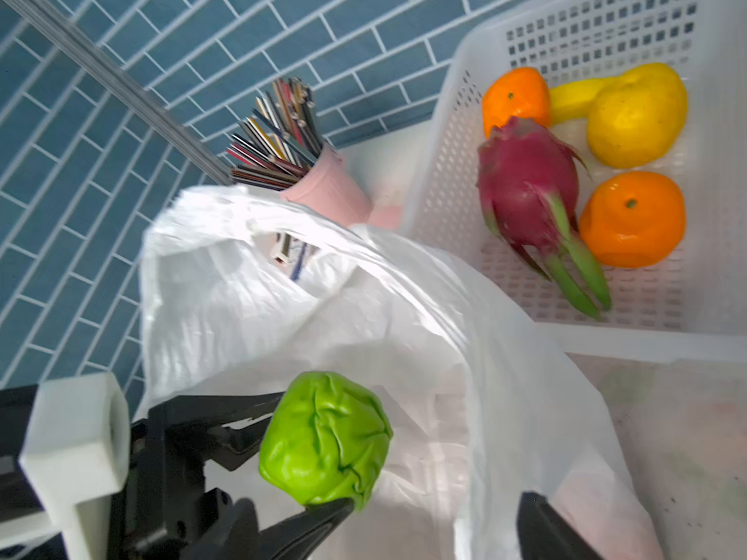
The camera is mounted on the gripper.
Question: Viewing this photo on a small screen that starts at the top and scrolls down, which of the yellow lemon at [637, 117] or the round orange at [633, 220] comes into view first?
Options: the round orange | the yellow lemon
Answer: the yellow lemon

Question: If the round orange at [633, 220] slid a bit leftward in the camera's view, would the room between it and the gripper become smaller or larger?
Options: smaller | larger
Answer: smaller

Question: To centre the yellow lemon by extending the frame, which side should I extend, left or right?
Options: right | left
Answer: right

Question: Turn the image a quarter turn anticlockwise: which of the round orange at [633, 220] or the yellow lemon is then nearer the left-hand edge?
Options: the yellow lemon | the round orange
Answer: the yellow lemon

